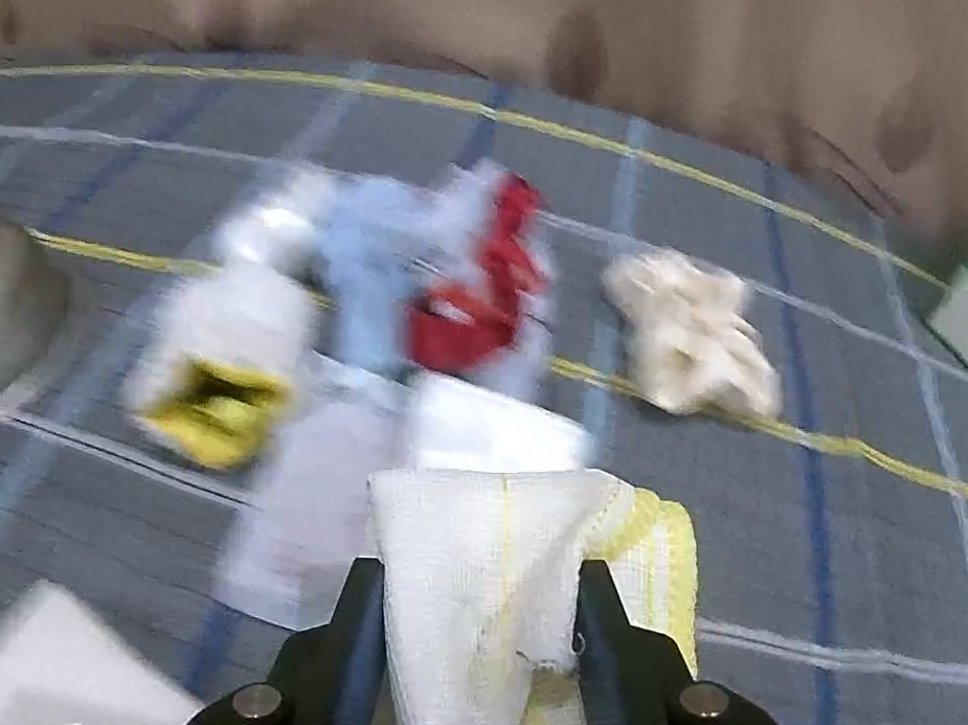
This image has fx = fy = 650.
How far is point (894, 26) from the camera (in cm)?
33.7
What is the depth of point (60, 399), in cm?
23.0
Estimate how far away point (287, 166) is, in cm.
36.2
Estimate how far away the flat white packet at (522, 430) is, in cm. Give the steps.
Physical span ≈ 6.4 cm
Edges: (406, 420), (588, 436)
Span in pixels = √((588 − 406)² + (436 − 420)²) = 183 px
Depth = focal length × physical span / span in pixels = 650 × 6.4 / 183 = 22.7 cm
